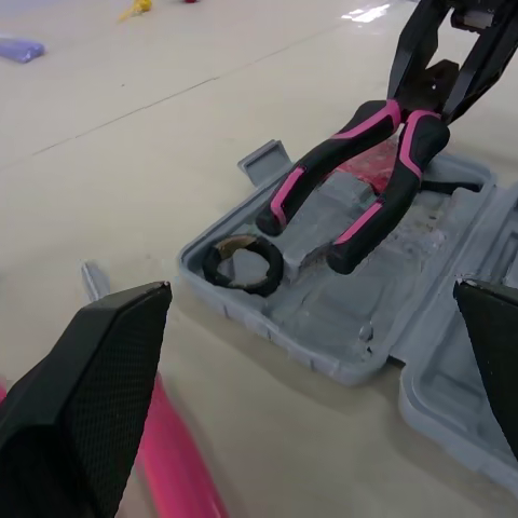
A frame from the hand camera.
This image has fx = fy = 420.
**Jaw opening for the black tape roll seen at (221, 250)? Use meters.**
~0.045 meters

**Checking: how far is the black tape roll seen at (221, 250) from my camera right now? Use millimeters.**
~243 millimeters

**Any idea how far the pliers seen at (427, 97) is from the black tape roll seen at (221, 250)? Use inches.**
~5.6 inches

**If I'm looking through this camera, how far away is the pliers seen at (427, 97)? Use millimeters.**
~226 millimeters

